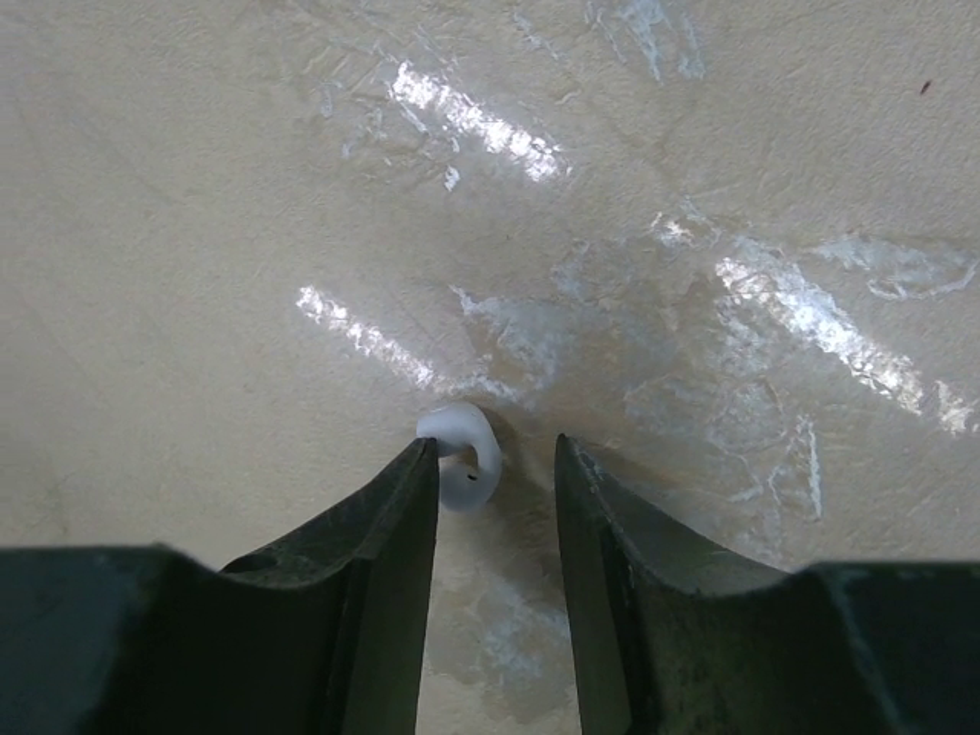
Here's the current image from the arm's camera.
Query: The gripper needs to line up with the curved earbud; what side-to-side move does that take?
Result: left 10 millimetres
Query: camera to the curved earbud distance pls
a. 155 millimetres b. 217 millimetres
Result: a
